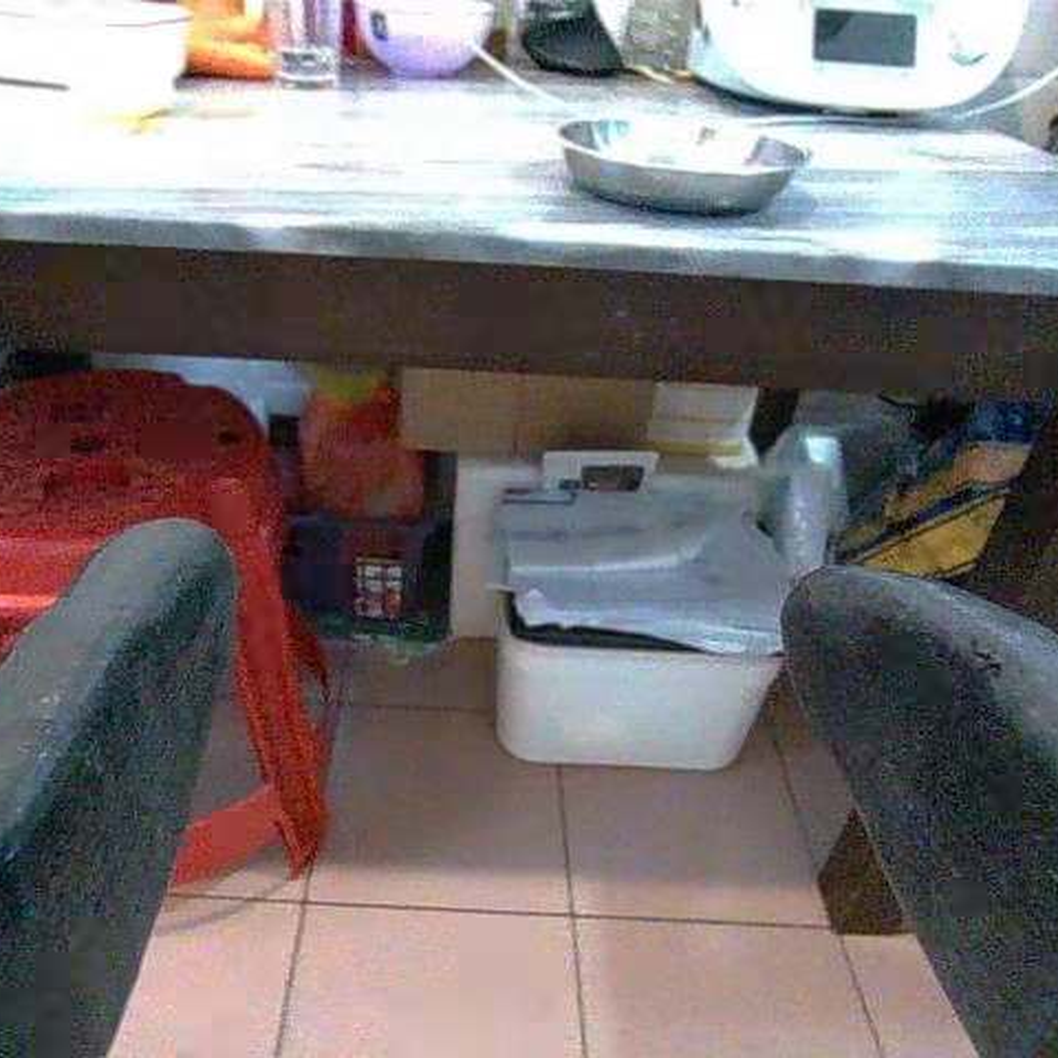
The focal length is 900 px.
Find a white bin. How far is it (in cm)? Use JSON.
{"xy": [635, 664], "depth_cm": 99.4}
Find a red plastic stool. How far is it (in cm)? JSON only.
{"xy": [109, 472], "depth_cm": 74.9}
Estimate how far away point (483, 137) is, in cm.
67.2
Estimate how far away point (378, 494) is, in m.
1.179
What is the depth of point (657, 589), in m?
0.982
